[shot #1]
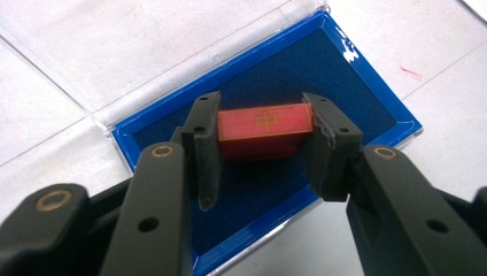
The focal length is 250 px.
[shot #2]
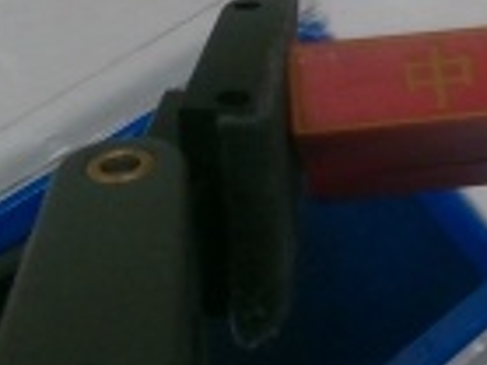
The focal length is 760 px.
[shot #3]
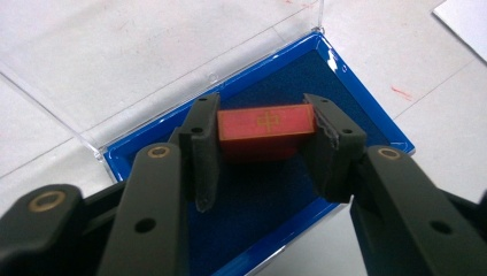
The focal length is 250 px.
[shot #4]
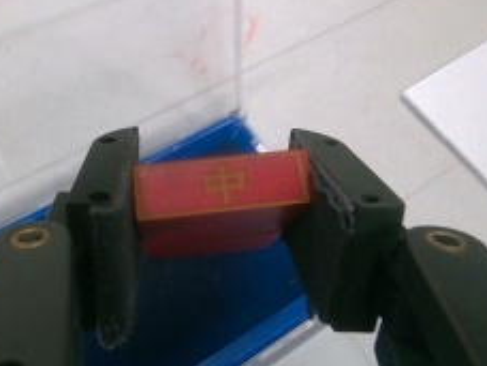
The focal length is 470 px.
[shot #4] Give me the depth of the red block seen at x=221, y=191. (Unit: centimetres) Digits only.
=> 9.3
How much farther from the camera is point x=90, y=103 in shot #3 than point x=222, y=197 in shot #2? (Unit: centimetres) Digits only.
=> 5.7
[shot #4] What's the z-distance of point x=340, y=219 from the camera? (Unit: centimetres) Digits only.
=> 8.5
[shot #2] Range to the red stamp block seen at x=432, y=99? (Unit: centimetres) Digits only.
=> 8.8
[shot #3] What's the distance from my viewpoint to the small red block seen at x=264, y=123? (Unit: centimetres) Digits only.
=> 8.8
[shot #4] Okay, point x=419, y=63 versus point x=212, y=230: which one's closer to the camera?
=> point x=212, y=230
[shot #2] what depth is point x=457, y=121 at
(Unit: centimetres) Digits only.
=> 8.8
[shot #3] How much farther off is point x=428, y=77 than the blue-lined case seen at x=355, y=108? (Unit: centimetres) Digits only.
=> 2.4
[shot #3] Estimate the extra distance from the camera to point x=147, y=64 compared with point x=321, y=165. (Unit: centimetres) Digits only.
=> 6.3
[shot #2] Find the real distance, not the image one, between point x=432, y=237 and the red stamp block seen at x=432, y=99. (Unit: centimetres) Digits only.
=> 8.2
